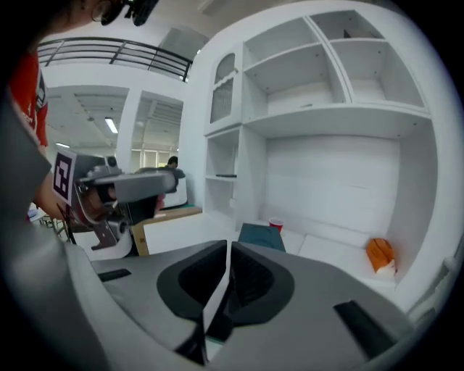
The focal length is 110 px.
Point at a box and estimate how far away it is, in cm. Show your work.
Position in the image: (260, 235)
Opposite edges: (240, 231), (282, 240)
Apparent span = sqrt((282 - 240)^2 + (240 - 231)^2) = 43 px
Actual span: about 14.6 cm
Depth = focal length * actual span / apparent span = 110 * 14.6 / 43 = 37.3 cm
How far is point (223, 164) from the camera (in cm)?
72.2
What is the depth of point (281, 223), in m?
0.421
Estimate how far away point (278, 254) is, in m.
0.075
